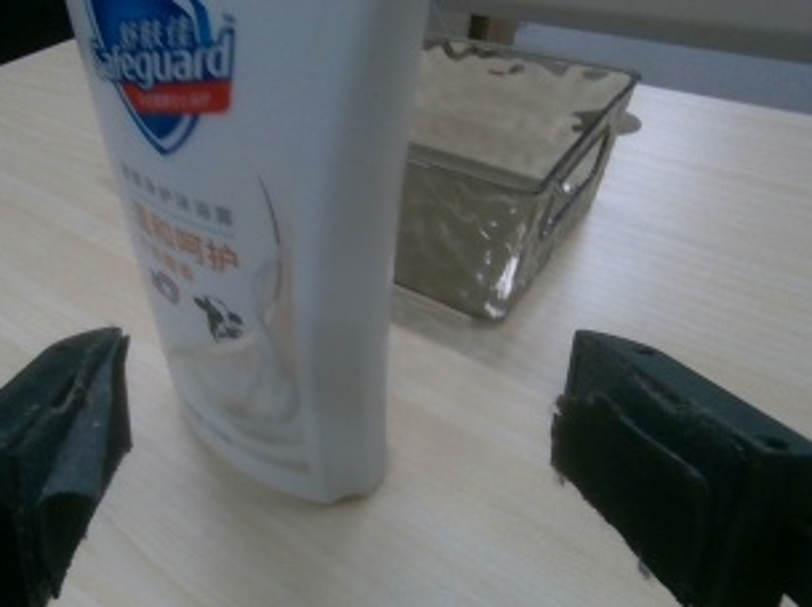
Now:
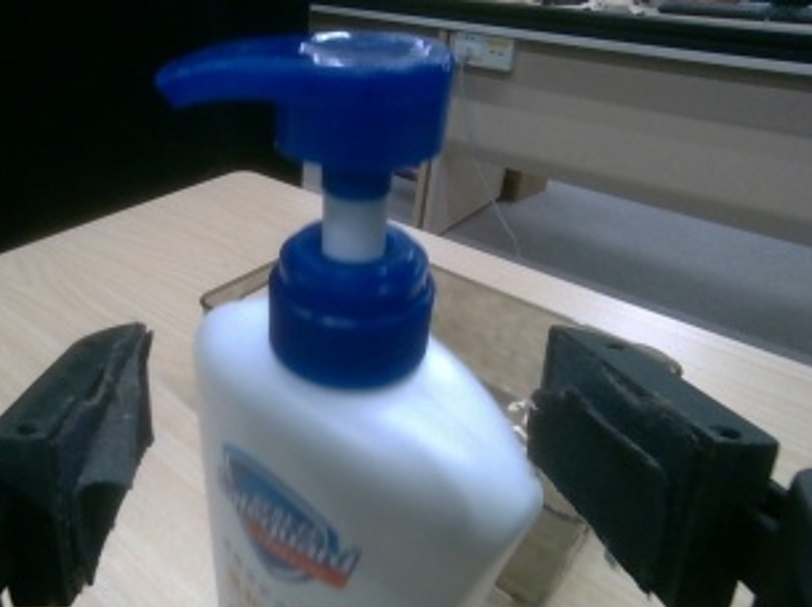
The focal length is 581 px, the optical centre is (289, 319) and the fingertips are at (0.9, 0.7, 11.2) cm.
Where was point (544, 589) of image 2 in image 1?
[502, 309]
